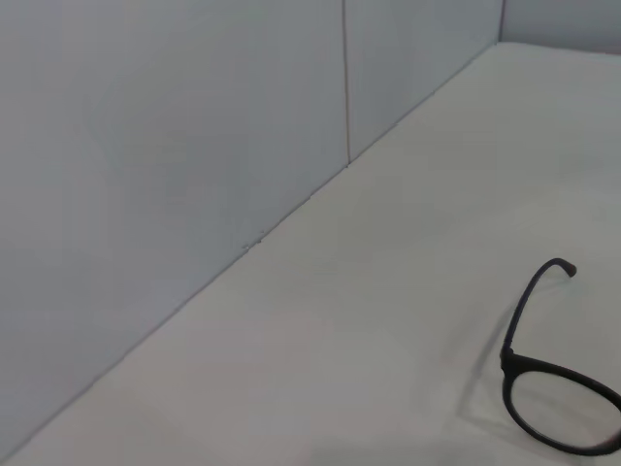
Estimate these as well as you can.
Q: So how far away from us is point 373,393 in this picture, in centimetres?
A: 34.6 cm
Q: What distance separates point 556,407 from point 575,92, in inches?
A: 17.3 in
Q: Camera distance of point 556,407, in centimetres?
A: 32.9 cm
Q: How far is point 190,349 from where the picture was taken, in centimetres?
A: 38.5 cm
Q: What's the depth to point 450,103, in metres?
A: 0.655 m
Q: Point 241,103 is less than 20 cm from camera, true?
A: no
